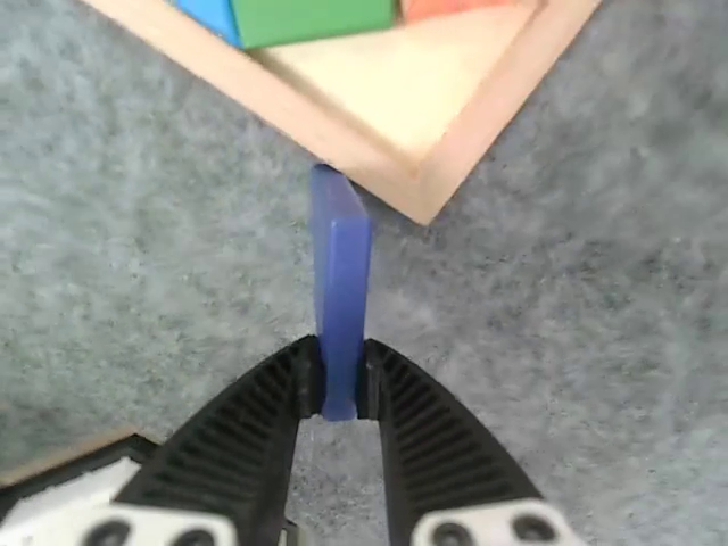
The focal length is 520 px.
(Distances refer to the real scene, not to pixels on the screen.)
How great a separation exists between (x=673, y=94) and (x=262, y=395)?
0.430 ft

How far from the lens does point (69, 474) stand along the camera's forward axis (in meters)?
0.18

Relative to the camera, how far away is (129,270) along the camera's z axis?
0.15m

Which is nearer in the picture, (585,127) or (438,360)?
(585,127)

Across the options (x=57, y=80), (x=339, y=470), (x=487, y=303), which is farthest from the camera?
(x=339, y=470)

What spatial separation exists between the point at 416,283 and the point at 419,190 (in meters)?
0.03

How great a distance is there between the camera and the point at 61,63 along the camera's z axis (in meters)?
0.13

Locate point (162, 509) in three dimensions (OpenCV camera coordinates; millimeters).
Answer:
(-29, 36, 77)

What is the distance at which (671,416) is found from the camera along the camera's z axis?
18.0 centimetres

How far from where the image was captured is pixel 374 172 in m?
0.14

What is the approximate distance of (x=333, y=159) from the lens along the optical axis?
13.9cm

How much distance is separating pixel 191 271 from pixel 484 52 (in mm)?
102

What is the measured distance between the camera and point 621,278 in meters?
0.16

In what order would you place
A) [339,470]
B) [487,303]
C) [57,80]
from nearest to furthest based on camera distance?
[57,80] → [487,303] → [339,470]

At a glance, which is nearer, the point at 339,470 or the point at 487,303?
the point at 487,303

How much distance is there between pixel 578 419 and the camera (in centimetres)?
17.8

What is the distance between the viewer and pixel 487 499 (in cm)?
8.2

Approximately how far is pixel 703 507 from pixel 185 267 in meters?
0.21

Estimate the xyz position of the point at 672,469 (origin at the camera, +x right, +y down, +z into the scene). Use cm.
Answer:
(11.5, 7.4, 19.0)

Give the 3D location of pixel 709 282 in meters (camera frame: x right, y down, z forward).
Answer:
(0.109, 0.005, 0.160)

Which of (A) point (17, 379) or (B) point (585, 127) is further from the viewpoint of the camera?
(A) point (17, 379)

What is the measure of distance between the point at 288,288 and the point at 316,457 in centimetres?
6.8

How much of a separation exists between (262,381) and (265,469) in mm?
24
